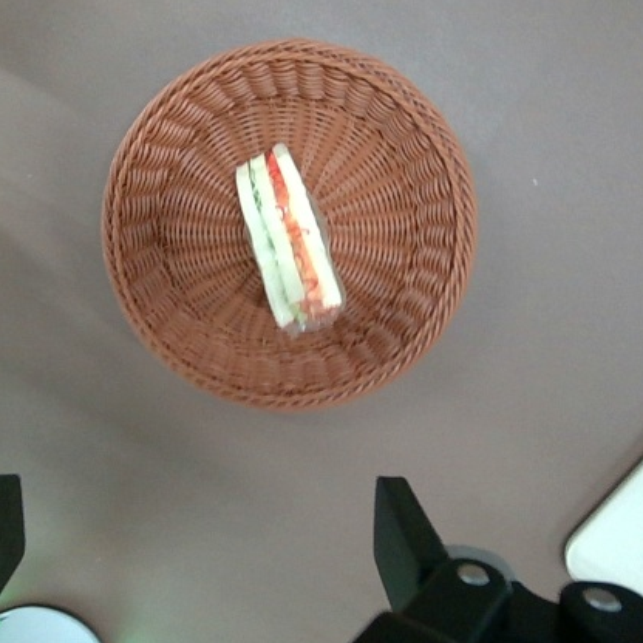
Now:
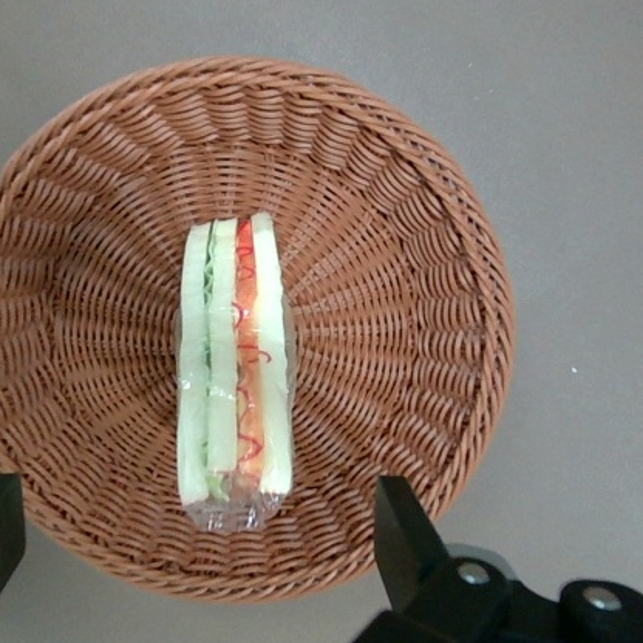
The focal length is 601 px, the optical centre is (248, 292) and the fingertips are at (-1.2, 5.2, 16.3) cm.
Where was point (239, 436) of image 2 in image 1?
[302, 280]
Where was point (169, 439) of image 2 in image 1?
[265, 313]
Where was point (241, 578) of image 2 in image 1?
[339, 386]
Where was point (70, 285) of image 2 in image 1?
[170, 233]
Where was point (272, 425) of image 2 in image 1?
[320, 268]
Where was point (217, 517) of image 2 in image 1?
[302, 327]
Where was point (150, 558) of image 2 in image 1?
[278, 390]
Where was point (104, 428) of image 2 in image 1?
[222, 321]
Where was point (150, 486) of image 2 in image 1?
[264, 349]
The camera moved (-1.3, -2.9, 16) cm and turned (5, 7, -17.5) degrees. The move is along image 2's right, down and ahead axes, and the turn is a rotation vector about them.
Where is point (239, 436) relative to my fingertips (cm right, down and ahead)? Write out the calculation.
Match in image 1: (302, 280)
Lens distortion: small
With the camera's turn undone = (302, 280) rotated by (-5, -7, 17.5) degrees = (223, 337)
Shift in y = 337 - 436 = -99 px
Pixels from centre = 337 - 292 = 45 px
Depth = (focal length * move down - pixels from centre * move ahead) / shift = (601 * (-2.9) - 45 * 16) / (-99) = (-1742.9 - 720) / (-99) = -2462.9 / (-99) = 24.9 cm
Right of the camera = (x - centre x) * depth / focal length = (239 - 248) * 24.9 / 601 = -0.4 cm
Down from the camera = (y - centre y) * depth / focal length = (436 - 292) * 24.9 / 601 = 6.0 cm
From the fingertips = (right, down, depth) - fingertips = (-0.4, 6.0, 24.9) - (-1.2, 5.2, 16.3) = (0.8, 0.8, 8.6) cm
Between the fingers? no
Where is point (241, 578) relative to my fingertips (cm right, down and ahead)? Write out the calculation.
Match in image 1: (339, 386)
Lens distortion: small
With the camera's turn undone = (339, 386) rotated by (-5, -7, 17.5) degrees = (226, 451)
Shift in y = 451 - 578 = -127 px
Pixels from centre = 451 - 292 = 159 px
Depth = (focal length * move down - pixels from centre * move ahead) / shift = (601 * (-2.9) - 159 * 16) / (-127) = (-1742.9 - 2544) / (-127) = -4286.9 / (-127) = 33.8 cm
Right of the camera ≈ -0.4 cm
Down from the camera ≈ 16.2 cm
From the fingertips = (right, down, depth) - fingertips = (-0.4, 16.2, 33.8) - (-1.2, 5.2, 16.3) = (0.8, 11.0, 17.5) cm
Between the fingers? no
